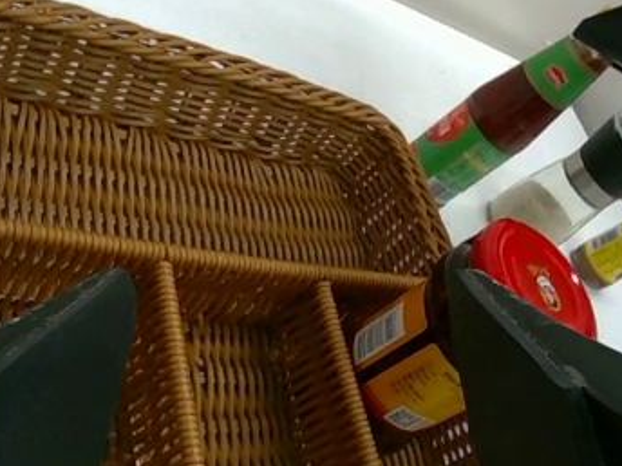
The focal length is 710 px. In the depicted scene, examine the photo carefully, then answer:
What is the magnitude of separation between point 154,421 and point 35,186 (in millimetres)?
129

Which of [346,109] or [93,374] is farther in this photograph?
[346,109]

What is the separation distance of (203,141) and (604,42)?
237 millimetres

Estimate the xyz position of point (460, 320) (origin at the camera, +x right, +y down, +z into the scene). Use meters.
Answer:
(0.030, 0.017, 0.140)

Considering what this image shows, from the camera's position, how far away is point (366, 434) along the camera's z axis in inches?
11.80

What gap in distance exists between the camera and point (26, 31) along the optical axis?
313 millimetres

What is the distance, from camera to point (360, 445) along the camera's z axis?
299 millimetres

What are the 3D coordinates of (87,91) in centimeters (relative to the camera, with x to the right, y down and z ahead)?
(-11.2, -7.2, 35.2)

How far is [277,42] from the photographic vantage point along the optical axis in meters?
0.532

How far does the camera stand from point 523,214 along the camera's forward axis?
0.563 m

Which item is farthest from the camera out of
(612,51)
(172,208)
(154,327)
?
(612,51)

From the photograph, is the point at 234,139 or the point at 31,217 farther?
the point at 234,139

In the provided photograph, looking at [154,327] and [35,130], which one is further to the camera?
[35,130]

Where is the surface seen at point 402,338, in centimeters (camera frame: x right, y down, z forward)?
(3.9, 4.5, 30.4)

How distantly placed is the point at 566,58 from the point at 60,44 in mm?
296

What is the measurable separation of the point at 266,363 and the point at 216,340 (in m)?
0.030

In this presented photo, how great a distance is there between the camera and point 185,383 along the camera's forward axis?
0.257 meters

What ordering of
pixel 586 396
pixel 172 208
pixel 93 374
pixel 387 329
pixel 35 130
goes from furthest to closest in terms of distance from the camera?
pixel 172 208 > pixel 35 130 > pixel 387 329 > pixel 93 374 > pixel 586 396

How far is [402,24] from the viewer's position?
690 millimetres

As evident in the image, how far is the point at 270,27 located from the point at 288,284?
27.8cm

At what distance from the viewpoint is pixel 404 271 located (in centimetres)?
42.1

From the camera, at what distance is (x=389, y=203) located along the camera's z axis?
1.428 ft

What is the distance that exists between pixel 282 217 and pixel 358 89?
0.641 ft
